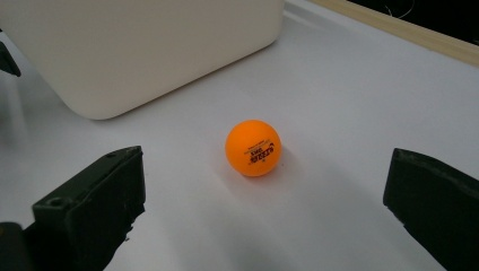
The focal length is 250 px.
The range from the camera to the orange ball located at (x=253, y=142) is 6 inches.
